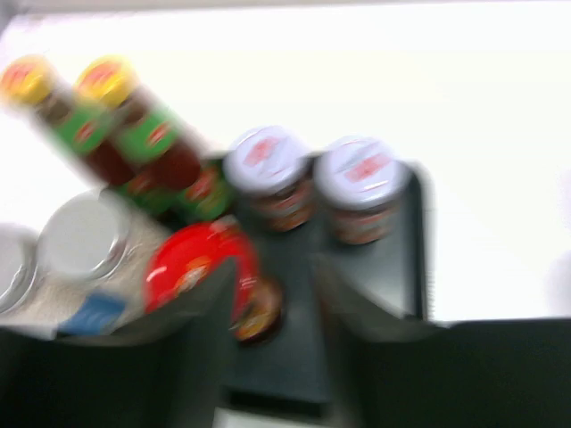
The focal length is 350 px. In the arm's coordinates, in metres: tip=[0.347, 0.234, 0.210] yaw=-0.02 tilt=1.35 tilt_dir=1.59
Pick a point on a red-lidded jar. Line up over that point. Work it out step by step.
Red-lidded jar: at (192, 263)
Where the gripper would land: (323, 331)
Gap right in the image ≈ -0.063 m
Gap up in the image ≈ 0.021 m
Image right, in the arm's axes = (cos(yaw), sin(yaw)) = (cos(-0.02), sin(-0.02)) = (1.000, -0.020)
Image up, in the arm's axes = (-sin(yaw), cos(yaw)) = (0.020, 1.000)
Move = gap right × image right + gap up × image up = -0.063 × (1.000, -0.020) + 0.021 × (0.020, 1.000) = (-0.063, 0.022) m
New position = tip + move = (0.347, 0.234) + (-0.063, 0.022) = (0.284, 0.256) m
Distance to move = √((-0.063)² + 0.022²) = 0.067 m
Already lined up (within 0.02 m)? 0.067 ≥ 0.02, so no
